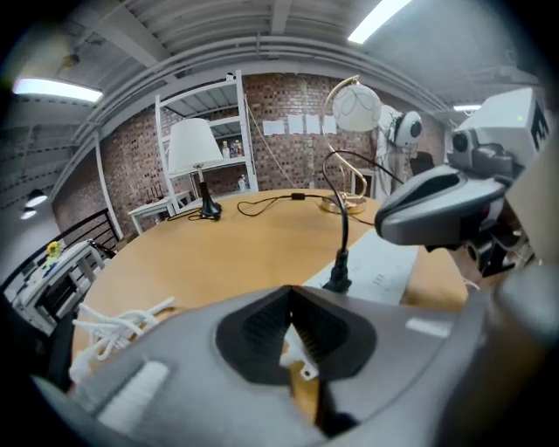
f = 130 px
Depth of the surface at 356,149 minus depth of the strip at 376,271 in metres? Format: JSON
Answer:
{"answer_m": 1.67}
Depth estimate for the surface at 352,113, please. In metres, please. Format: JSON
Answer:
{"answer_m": 0.23}
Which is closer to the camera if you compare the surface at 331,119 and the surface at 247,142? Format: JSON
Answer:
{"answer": "surface at 247,142"}
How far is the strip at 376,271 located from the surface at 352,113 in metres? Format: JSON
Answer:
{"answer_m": 0.33}
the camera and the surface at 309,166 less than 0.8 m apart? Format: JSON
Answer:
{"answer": false}
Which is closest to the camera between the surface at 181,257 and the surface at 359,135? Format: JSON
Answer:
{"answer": "surface at 181,257"}
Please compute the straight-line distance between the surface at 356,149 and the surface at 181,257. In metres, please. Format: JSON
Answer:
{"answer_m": 2.47}
